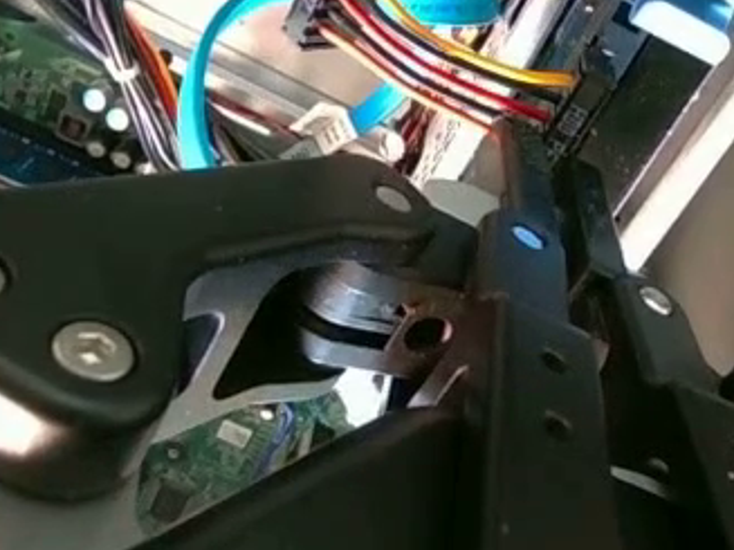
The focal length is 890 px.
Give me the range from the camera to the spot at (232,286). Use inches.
3.7 in

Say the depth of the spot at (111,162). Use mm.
325 mm

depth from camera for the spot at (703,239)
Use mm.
280 mm

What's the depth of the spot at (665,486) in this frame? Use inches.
3.6 in

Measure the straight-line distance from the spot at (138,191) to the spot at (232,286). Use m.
0.014 m

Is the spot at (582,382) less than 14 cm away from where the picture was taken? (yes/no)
yes

